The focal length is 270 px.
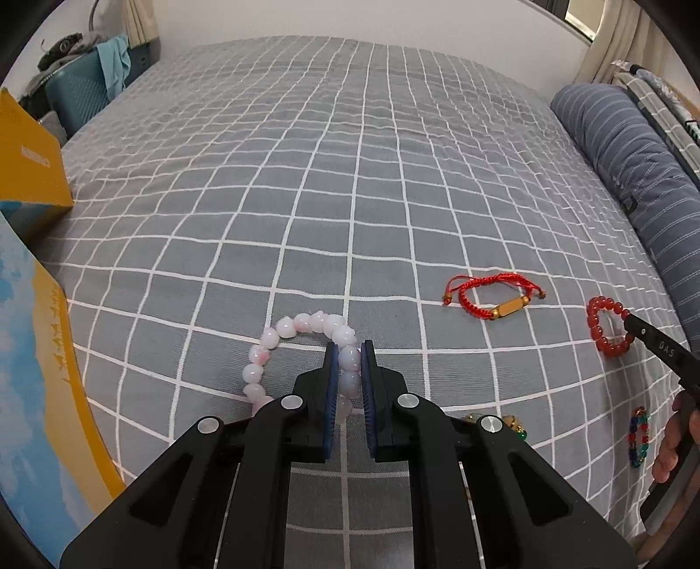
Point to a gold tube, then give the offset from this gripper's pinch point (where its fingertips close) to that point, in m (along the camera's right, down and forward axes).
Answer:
[511, 307], offset (0.128, -0.019, 0.051)

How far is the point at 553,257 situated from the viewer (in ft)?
0.764

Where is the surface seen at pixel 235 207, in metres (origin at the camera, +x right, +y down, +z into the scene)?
(-0.101, -0.072, 0.218)

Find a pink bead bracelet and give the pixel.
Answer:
[280,339]

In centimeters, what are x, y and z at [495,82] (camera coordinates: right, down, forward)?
(46.9, -65.7, 57.2)

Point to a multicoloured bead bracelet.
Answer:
[638,438]

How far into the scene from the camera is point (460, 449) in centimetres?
6.1

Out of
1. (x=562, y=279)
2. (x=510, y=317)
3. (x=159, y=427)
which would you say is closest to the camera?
(x=159, y=427)

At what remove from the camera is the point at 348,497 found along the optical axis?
11.2cm

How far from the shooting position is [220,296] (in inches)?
6.62

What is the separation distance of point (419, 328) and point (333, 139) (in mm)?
264

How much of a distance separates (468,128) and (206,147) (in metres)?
0.442

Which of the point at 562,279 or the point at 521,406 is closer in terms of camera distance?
the point at 521,406

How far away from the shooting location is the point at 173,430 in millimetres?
116

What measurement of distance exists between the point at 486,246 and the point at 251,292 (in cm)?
20.5

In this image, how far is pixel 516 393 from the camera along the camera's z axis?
0.484 ft

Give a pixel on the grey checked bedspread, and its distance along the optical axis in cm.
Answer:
(350, 175), 26.1 cm

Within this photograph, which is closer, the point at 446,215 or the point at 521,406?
the point at 521,406

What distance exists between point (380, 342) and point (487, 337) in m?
0.078

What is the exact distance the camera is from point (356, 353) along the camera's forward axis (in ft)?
0.421

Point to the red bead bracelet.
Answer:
[606,326]

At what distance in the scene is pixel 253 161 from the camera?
0.263m
